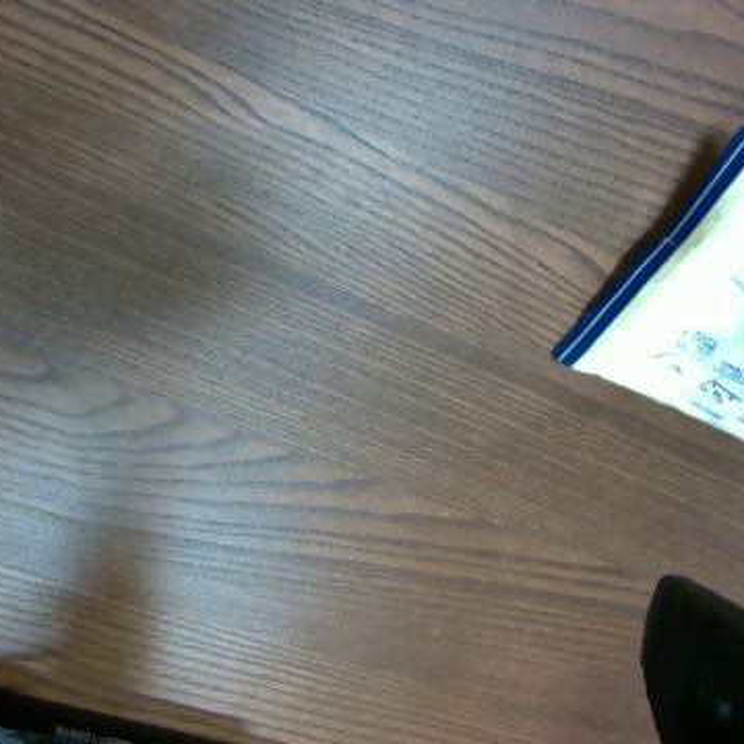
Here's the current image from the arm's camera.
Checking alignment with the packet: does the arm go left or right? right
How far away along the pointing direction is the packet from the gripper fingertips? 26.6 cm
